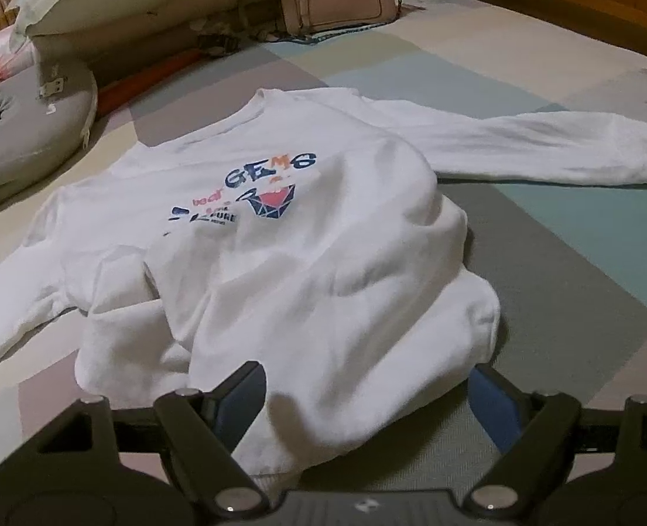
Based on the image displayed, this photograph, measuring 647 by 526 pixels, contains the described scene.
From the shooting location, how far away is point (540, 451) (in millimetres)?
68

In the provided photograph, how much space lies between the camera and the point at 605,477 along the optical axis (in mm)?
55

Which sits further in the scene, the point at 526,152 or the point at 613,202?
the point at 526,152

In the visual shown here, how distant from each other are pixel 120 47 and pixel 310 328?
722 millimetres

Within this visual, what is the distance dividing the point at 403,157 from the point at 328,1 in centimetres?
51.7

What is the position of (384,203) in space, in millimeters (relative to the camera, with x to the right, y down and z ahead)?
(37, -36, 264)

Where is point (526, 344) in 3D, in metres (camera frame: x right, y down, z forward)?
(0.119, 0.048, 0.235)

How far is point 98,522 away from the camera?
0.170 feet

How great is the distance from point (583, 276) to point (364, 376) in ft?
0.59

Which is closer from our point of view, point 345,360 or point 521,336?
point 345,360

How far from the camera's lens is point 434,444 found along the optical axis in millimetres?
204

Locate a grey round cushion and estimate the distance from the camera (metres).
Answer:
(9, 142), 0.457 metres

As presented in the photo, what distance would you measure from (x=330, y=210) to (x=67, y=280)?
0.760 feet

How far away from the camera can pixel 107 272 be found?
252 millimetres

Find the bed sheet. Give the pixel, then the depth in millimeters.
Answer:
[635, 236], 273 millimeters

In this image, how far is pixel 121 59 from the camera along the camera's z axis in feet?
2.20

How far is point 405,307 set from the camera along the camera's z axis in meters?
0.21

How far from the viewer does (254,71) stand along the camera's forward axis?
1.931ft

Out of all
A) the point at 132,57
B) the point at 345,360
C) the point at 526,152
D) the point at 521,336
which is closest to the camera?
the point at 345,360

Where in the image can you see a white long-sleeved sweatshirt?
(278, 248)
